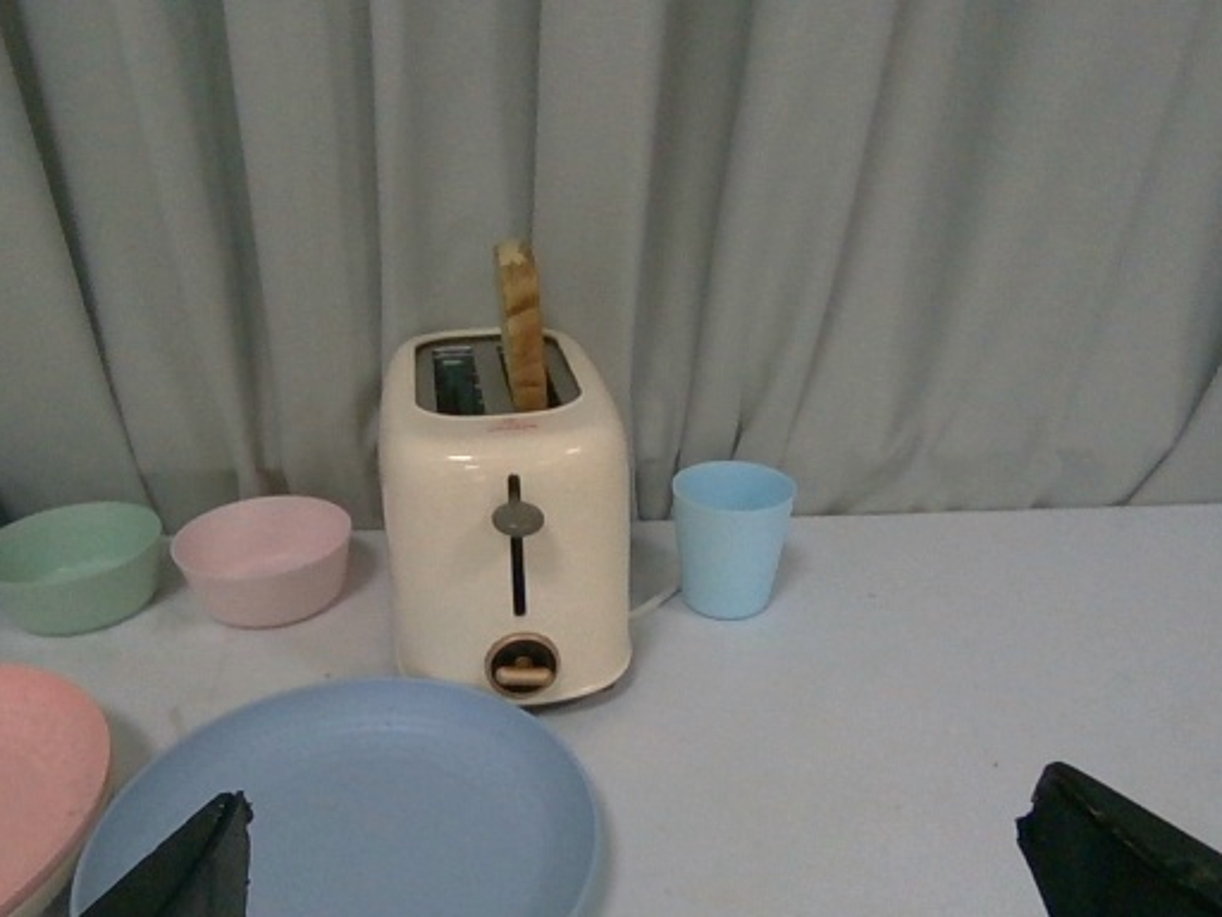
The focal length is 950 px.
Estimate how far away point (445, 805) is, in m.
0.468
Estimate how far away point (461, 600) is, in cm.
49.3
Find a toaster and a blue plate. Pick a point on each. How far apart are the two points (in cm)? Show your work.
Toaster: pixel (507, 502), depth ≈ 46.4 cm
Blue plate: pixel (428, 846), depth ≈ 44.5 cm
Gap across the image ≈ 16.7 cm
Depth gap = 46.4 - 44.5 = 1.9 cm
Straight-line distance = √(gap across the image² + depth gap²) = √(16.7² + 1.9²) = 16.8 cm
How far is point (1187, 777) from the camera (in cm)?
48.4
